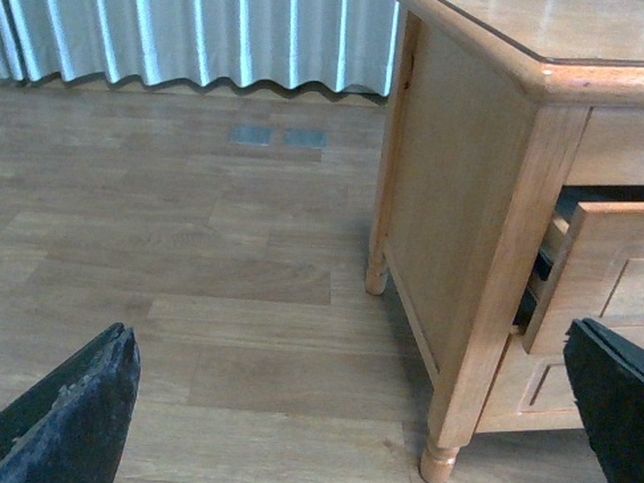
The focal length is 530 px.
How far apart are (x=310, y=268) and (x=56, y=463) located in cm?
98.7

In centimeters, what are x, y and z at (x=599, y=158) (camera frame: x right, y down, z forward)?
(20.9, -6.2, 40.7)

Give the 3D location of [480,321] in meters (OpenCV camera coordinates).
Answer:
(0.146, 0.074, 0.498)

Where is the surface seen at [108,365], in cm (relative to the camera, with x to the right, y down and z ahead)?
(-3.4, 2.0, 8.3)

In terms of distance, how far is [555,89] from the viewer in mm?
355

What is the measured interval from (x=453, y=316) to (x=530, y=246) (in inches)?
6.00

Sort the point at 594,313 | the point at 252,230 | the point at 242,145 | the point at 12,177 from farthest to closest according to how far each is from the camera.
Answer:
1. the point at 242,145
2. the point at 12,177
3. the point at 252,230
4. the point at 594,313

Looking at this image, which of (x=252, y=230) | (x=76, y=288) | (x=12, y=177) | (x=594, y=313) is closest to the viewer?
(x=594, y=313)

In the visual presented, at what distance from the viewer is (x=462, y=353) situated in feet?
1.736

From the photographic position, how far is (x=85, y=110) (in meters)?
1.734

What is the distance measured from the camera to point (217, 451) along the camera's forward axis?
694 mm

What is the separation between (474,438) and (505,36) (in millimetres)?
542

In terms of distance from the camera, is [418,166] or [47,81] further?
[47,81]

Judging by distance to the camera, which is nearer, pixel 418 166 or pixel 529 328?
pixel 529 328

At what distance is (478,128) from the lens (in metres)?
0.484

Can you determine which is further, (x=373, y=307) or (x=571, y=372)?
(x=373, y=307)

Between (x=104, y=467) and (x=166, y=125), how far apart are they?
1693 millimetres

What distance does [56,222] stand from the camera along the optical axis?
1151 millimetres

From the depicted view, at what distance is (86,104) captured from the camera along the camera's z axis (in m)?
1.794

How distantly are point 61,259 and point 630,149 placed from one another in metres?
0.989

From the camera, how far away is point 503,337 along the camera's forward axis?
51.2 cm

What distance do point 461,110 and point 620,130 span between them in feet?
0.536

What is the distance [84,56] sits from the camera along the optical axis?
74.39 inches
